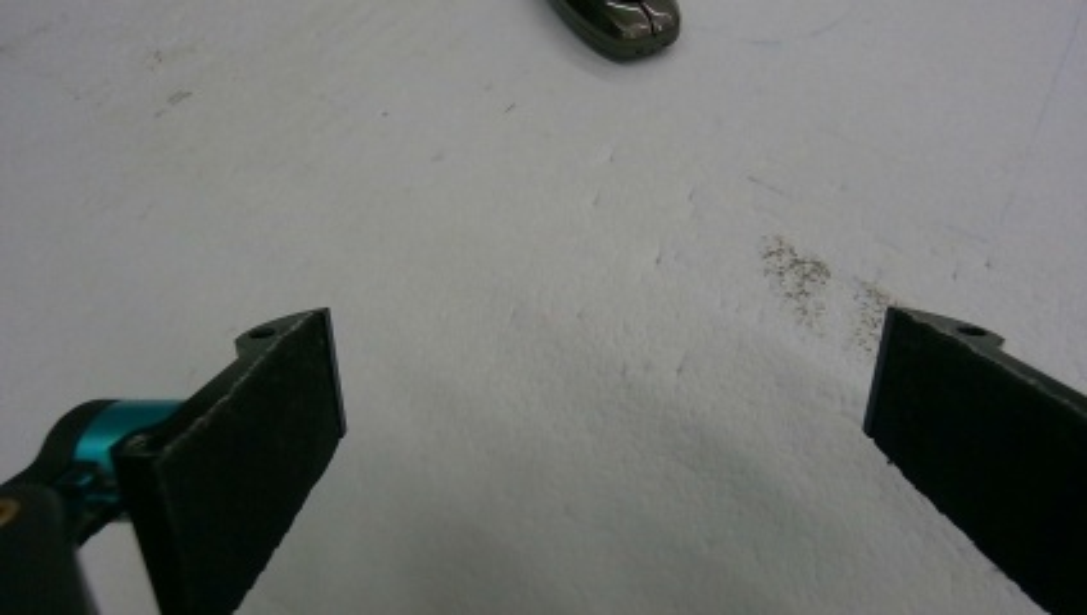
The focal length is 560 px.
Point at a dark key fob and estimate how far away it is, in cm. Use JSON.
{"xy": [629, 29], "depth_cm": 19.2}
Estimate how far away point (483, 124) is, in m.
0.19
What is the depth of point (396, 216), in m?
0.17
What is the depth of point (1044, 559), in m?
0.07
